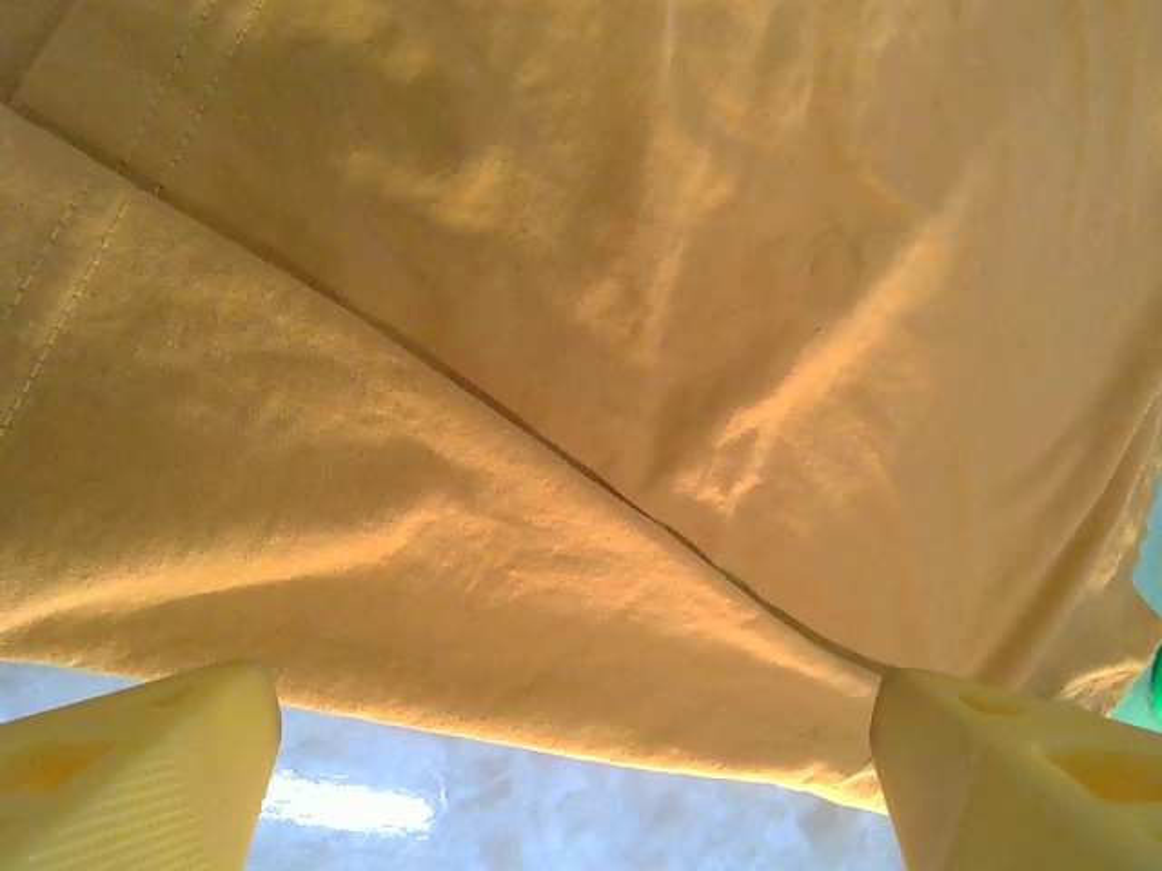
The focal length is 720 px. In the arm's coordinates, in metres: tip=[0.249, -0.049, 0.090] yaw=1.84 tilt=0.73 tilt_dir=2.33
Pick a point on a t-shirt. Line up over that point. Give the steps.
T-shirt: pixel (545, 454)
Where the gripper would land: (358, 563)
Gap right in the picture ≈ 0.048 m
Gap up in the picture ≈ 0.019 m
Picture right, in the arm's axes = (cos(yaw), sin(yaw)) = (cos(1.84), sin(1.84)) = (-0.266, 0.964)
Picture up, in the arm's axes = (-sin(yaw), cos(yaw)) = (-0.964, -0.266)
Move = gap right × picture right + gap up × picture up = 0.048 × (-0.266, 0.964) + 0.019 × (-0.964, -0.266) = (-0.031, 0.041) m
New position = tip + move = (0.249, -0.049) + (-0.031, 0.041) = (0.218, -0.008) m
Length of the move = √((-0.031)² + 0.041²) = 0.051 m
Lined up to begin with (within 0.02 m)? 0.051 ≥ 0.02, so no
